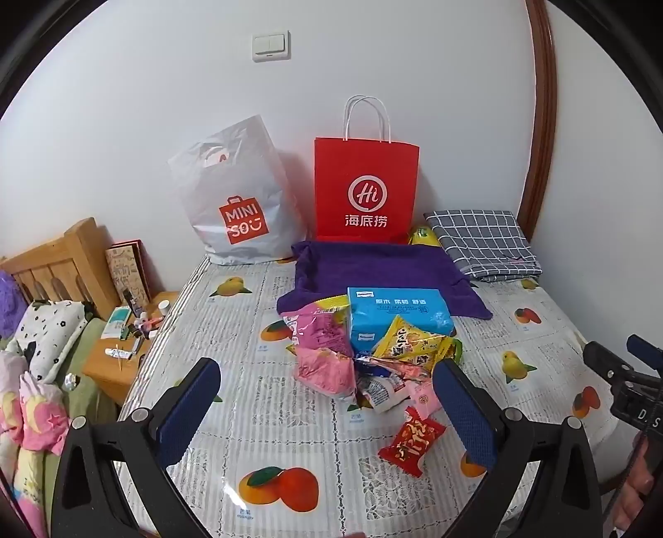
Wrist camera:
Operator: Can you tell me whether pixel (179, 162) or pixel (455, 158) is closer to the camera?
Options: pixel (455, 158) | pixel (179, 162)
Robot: pixel (179, 162)
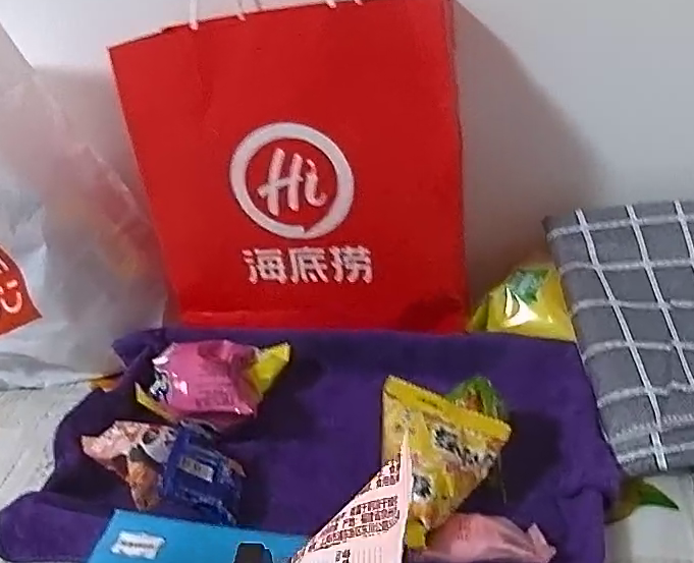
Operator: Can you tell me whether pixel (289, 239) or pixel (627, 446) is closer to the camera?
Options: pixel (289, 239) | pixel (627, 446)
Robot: pixel (627, 446)
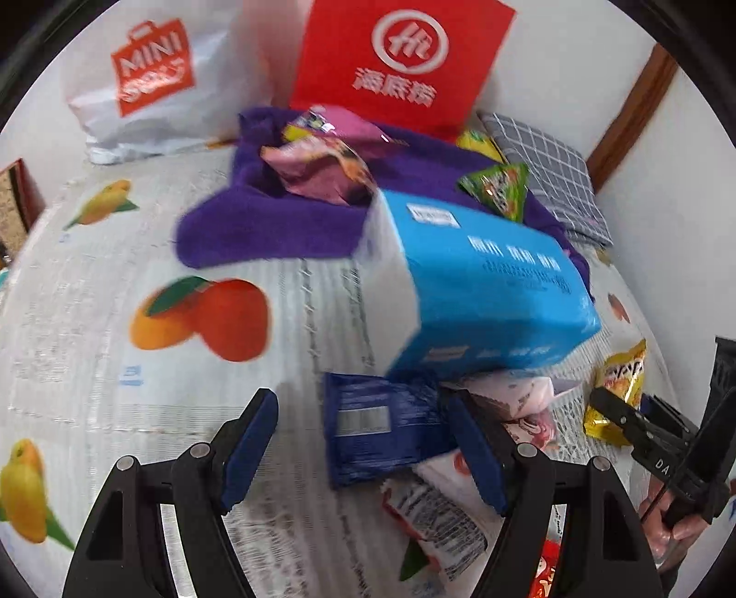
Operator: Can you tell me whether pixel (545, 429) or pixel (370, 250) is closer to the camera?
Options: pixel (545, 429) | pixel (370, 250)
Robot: pixel (545, 429)
